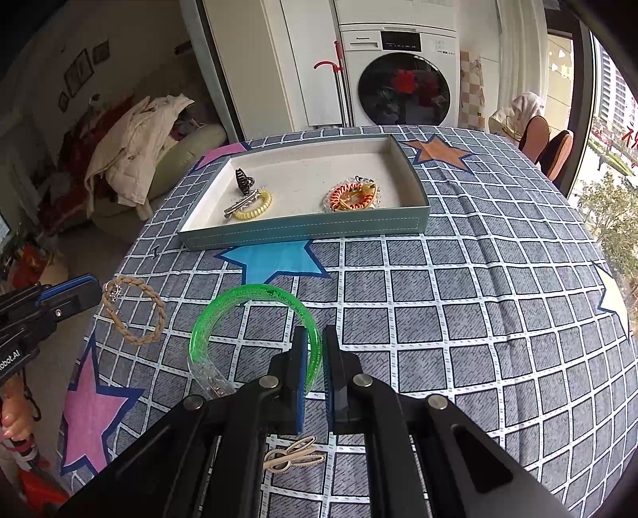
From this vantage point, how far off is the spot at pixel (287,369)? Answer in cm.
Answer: around 8.7 cm
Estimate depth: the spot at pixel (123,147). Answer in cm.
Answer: around 76.5 cm
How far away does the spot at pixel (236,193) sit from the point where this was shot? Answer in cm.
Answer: around 35.6 cm
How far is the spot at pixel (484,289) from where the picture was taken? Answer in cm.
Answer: around 18.6 cm
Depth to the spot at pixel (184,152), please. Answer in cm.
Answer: around 84.7 cm
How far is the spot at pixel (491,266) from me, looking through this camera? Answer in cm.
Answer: around 19.9 cm
